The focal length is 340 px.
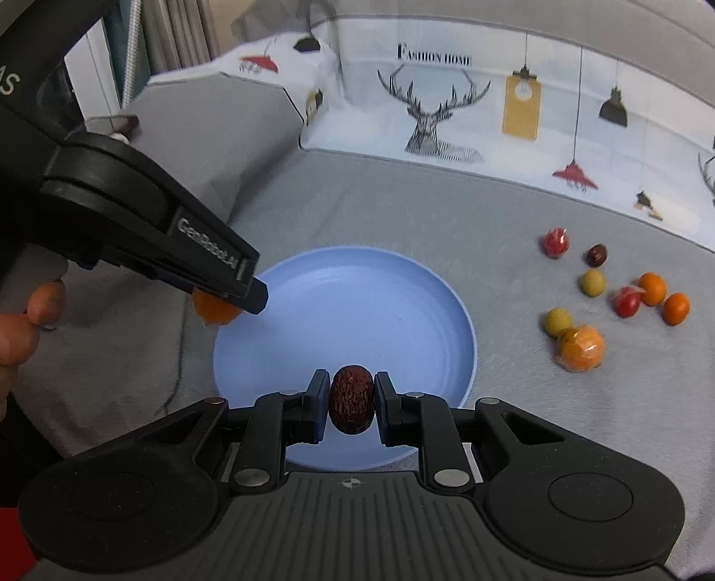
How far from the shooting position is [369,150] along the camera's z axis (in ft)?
1.643

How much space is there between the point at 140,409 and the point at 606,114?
718mm

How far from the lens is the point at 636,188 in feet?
1.332

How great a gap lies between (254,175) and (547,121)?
464 mm

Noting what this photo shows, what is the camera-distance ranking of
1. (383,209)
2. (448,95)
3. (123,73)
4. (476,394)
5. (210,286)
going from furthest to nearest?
(123,73), (448,95), (383,209), (476,394), (210,286)

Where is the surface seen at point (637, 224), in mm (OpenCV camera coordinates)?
(404, -98, 360)

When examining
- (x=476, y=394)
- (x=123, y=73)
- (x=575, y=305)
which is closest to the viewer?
(x=476, y=394)

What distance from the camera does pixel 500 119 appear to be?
1.563ft

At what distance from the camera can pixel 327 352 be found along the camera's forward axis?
0.267 m

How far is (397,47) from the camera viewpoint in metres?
0.474

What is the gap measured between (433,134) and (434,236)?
25.2 centimetres

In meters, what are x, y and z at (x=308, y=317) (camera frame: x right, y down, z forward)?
(-0.042, 0.023, 0.289)

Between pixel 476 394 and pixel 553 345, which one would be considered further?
pixel 553 345

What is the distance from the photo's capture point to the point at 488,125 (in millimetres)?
486

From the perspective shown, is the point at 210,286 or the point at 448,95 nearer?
the point at 210,286

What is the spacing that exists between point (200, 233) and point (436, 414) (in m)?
0.092

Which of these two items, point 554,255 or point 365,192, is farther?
point 365,192

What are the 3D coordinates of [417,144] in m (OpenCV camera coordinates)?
(0.097, -0.235, 0.507)

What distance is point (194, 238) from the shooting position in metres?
0.101

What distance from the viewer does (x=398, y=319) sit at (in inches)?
11.14

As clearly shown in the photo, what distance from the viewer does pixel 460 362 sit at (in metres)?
0.242

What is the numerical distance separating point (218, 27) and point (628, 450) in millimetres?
1247

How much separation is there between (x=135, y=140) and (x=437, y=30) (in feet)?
1.603
